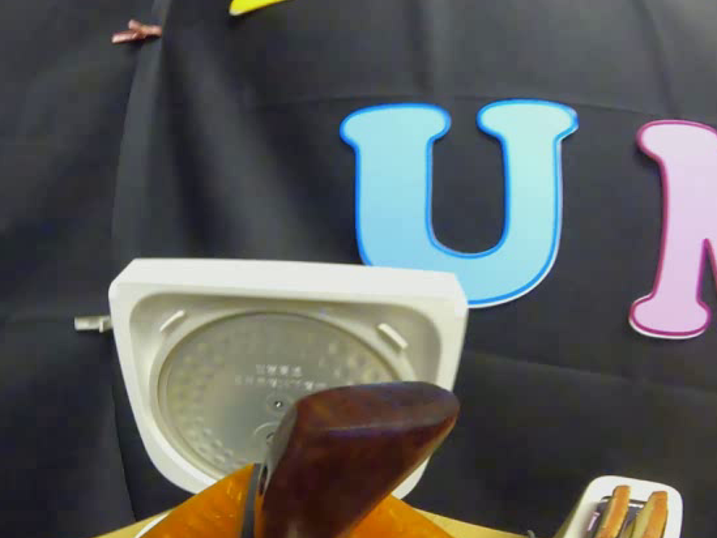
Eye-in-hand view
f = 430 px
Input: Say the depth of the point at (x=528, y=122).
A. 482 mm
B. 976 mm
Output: A.
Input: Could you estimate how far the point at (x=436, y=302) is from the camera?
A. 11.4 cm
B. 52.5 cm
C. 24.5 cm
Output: C.
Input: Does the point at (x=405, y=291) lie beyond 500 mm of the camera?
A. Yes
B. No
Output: B.
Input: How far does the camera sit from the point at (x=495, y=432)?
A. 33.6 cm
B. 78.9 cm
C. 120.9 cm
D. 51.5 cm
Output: D.
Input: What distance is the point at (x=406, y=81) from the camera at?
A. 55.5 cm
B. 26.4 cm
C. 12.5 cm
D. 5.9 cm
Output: A.
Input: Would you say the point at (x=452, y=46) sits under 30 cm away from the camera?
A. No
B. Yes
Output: A.
